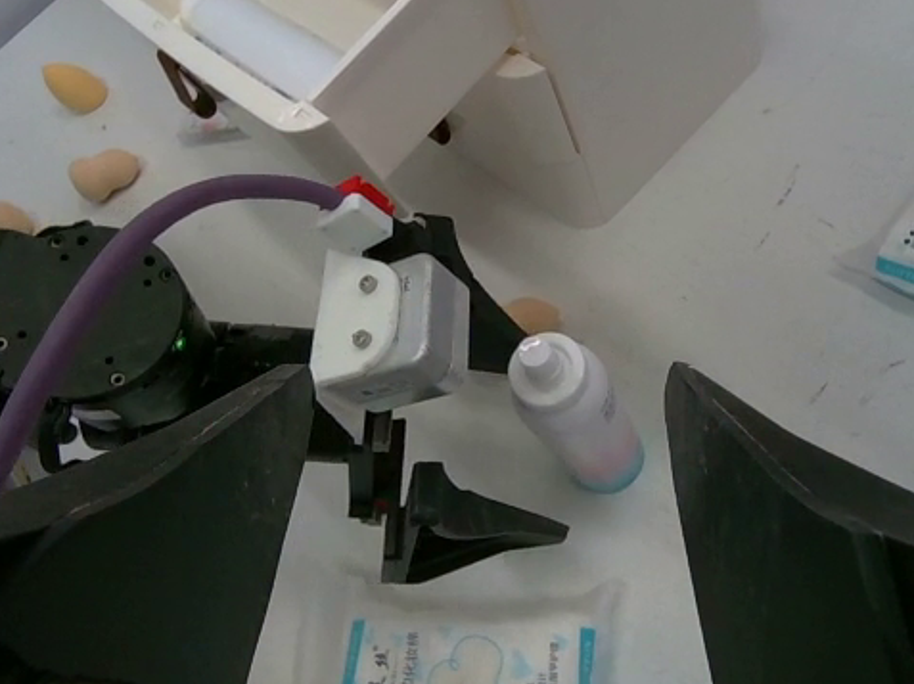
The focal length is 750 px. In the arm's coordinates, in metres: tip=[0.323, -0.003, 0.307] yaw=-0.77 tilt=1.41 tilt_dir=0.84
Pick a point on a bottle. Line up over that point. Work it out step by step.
Bottle: pixel (575, 410)
Where the gripper would land: (649, 598)
Offset right in the image ≈ -0.013 m
Offset up in the image ≈ 0.058 m
Image right, in the arm's axes = (cos(yaw), sin(yaw)) = (cos(-0.77), sin(-0.77)) = (0.718, -0.696)
Image up, in the arm's axes = (-sin(yaw), cos(yaw)) = (0.696, 0.718)
Move = offset right × image right + offset up × image up = -0.013 × (0.718, -0.696) + 0.058 × (0.696, 0.718) = (0.031, 0.051) m
Target = tip + move = (0.323, -0.003) + (0.031, 0.051) = (0.354, 0.048) m
Distance to move = √(0.031² + 0.051²) = 0.060 m
Lined up before moving (within 0.02 m)? 0.060 ≥ 0.02, so no
